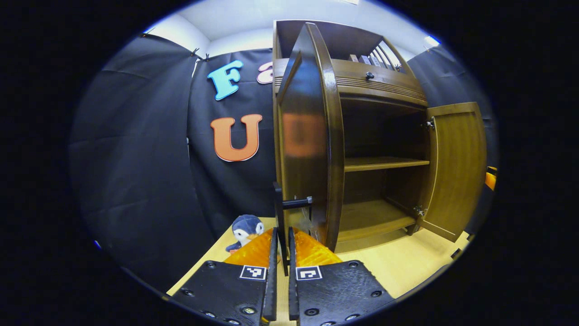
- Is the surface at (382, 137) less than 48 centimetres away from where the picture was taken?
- No
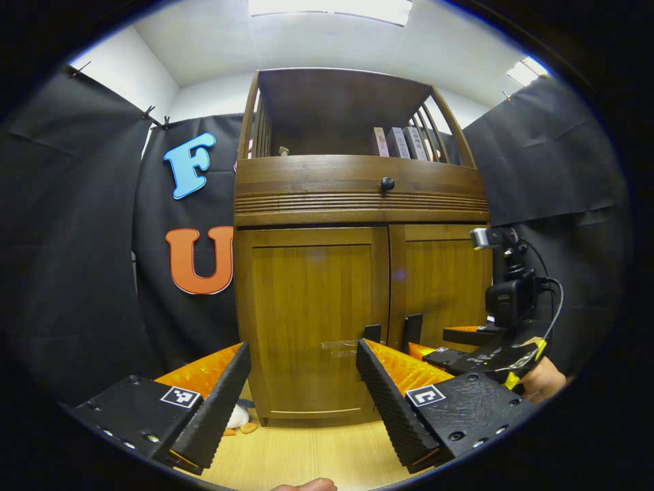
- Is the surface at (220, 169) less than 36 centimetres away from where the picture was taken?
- No
